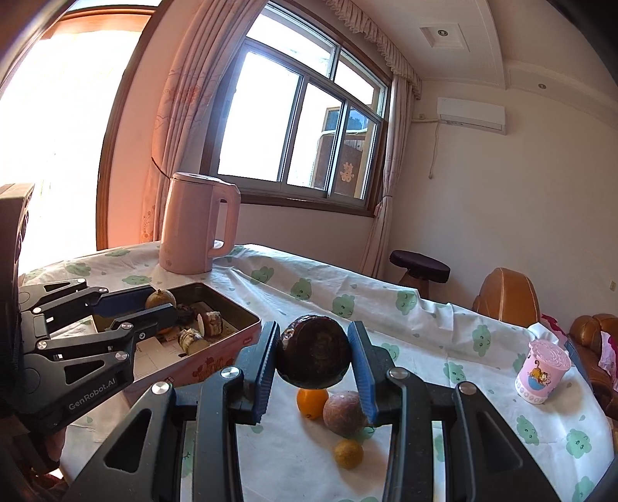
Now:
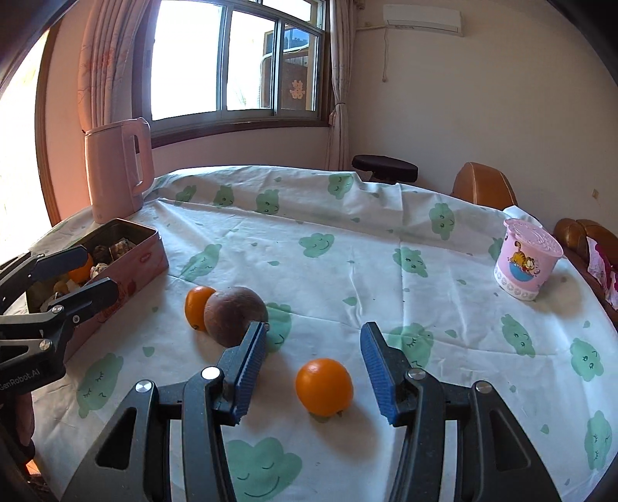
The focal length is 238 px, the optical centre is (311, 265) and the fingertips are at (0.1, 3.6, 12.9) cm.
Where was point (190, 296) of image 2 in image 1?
[305, 392]
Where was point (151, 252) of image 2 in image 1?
[253, 337]
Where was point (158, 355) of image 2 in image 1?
[268, 433]
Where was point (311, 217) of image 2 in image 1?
[379, 327]
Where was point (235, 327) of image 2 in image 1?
[355, 422]
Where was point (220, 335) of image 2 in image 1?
[341, 426]
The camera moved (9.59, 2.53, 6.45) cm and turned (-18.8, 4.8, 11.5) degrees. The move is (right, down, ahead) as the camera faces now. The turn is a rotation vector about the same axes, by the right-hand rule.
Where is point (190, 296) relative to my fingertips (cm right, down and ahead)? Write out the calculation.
Same point in image 1: (305, 392)
Lens distortion: too large to triangulate
Depth ≈ 18.2 cm
Right of the camera ≈ -10.3 cm
Down from the camera ≈ 2.6 cm
Offset = (right, down, depth) - fingertips = (-10.3, 2.6, 18.2) - (0.1, 3.6, 12.9) = (-10.4, -1.0, 5.3) cm
Between the fingers? no
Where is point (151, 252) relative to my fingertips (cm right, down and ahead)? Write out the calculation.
Same point in image 1: (253, 337)
Lens distortion: too large to triangulate
Depth ≈ 22.7 cm
Right of the camera ≈ -18.3 cm
Down from the camera ≈ -1.6 cm
Offset = (right, down, depth) - fingertips = (-18.3, -1.6, 22.7) - (0.1, 3.6, 12.9) = (-18.4, -5.2, 9.8) cm
Between the fingers? no
